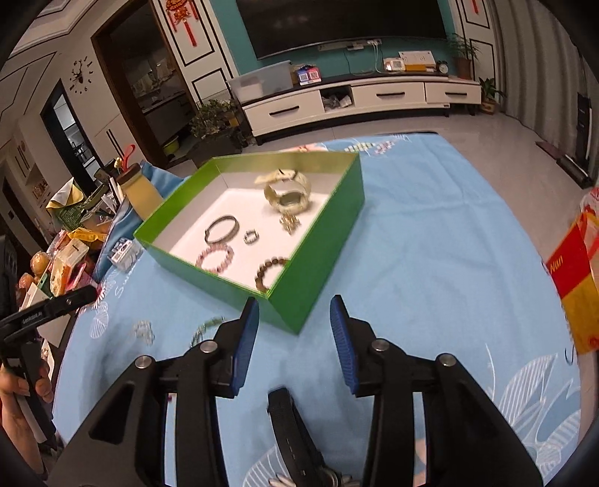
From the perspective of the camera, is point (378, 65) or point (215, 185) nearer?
point (215, 185)

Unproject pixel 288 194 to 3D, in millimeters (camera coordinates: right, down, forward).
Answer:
(-11, -69, 324)

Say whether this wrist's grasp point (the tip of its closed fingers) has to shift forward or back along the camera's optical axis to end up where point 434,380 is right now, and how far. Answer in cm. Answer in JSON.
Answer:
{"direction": "back", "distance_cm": 6.9}

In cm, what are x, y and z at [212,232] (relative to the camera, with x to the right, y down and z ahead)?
(-13.1, -1.8, 34.6)

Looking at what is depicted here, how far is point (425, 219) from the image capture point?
0.248 meters

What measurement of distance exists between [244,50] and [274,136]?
85.1cm

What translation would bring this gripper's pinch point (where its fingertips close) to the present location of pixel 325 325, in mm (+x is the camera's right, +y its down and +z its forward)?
(26, 38, 71)

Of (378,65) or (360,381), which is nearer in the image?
(360,381)

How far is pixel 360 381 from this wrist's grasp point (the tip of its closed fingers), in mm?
69

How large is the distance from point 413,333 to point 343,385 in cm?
7.3

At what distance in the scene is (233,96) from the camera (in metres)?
1.684

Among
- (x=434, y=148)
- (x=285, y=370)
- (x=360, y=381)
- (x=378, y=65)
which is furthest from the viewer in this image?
(x=378, y=65)

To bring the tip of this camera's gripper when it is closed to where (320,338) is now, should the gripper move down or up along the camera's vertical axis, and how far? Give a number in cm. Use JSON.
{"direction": "down", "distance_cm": 4.8}

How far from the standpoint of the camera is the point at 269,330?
21.1 cm

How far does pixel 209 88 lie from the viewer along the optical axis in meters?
1.617

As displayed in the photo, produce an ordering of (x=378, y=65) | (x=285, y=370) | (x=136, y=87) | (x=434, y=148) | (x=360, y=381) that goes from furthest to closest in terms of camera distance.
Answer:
(x=136, y=87), (x=378, y=65), (x=434, y=148), (x=285, y=370), (x=360, y=381)

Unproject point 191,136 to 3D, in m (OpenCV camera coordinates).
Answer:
(-1.581, -1.619, 2.973)

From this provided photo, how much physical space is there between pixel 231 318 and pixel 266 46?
198.9 centimetres

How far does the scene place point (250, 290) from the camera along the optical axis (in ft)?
0.514

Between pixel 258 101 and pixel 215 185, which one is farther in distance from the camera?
pixel 258 101

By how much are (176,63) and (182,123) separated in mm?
1736

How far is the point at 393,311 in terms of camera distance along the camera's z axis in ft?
0.620

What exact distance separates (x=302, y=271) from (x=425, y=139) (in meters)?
0.396

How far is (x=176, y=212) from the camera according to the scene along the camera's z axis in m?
0.346

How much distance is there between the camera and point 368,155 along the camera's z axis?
38.2 centimetres

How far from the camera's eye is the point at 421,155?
0.341 m

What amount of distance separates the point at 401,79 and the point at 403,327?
182.8 centimetres
